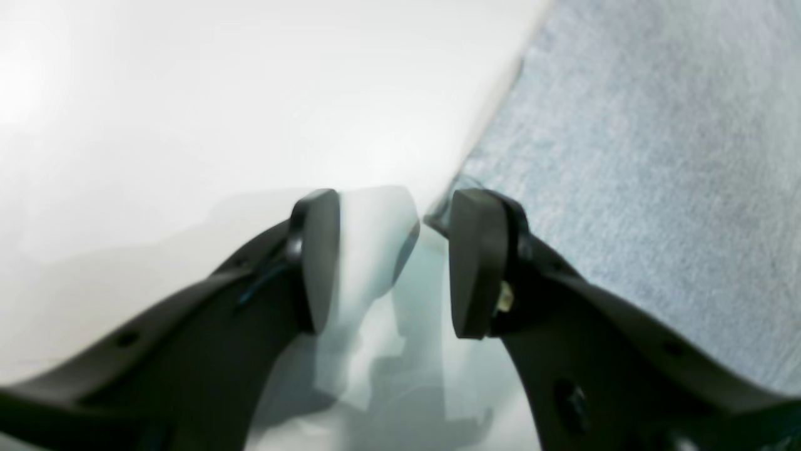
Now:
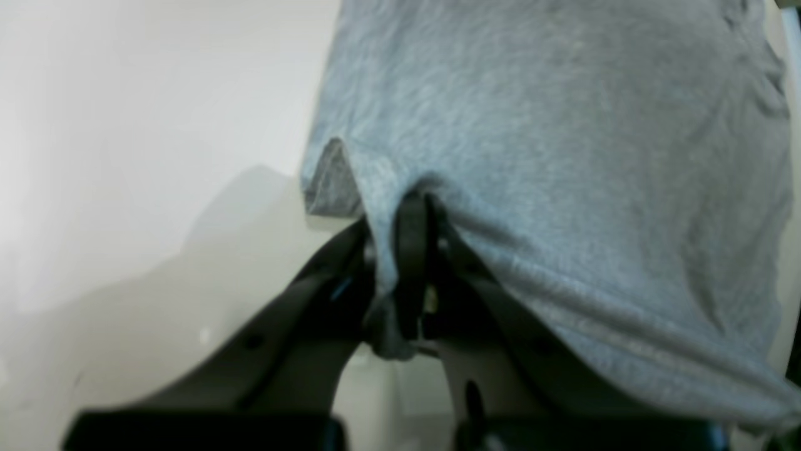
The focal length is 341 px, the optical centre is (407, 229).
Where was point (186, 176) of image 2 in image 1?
[326, 125]
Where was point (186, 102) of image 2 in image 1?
[346, 40]
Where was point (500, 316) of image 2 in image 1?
on the gripper
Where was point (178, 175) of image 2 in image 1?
[318, 121]
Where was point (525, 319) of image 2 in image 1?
on the gripper
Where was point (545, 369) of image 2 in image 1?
on the gripper
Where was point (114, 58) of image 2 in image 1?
out of view
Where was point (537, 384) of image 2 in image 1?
on the gripper
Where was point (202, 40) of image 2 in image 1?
out of view
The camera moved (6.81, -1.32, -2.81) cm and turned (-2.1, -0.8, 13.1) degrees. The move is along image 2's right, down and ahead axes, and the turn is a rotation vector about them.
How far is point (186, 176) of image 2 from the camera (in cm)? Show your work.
In image 1: (326, 125)
Lens distortion: small
Corrected for the turn = (326, 125) rotated by (2.1, 0.8, -13.1) degrees = (307, 132)
Shift in x = 307 − 186 = 121 px
Pixels from centre = 307 − 407 = -100 px
Depth = (focal length × move right − pixels from centre × move ahead) / shift = (341 × 6.81 − (-100) × (-2.81)) / 121 = (2322.21 − 281) / 121 = 2041.21 / 121 = 16.9 cm
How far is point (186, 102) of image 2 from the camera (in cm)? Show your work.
In image 1: (346, 40)
Lens distortion: small
Corrected for the turn = (346, 40) rotated by (2.1, 0.8, -13.1) degrees = (306, 43)
Shift in x = 306 − 186 = 120 px
Pixels from centre = 306 − 407 = -101 px
Depth = (focal length × move right − pixels from centre × move ahead) / shift = (341 × 6.81 − (-101) × (-2.81)) / 120 = (2322.21 − 283.81) / 120 = 2038.4 / 120 = 17.0 cm
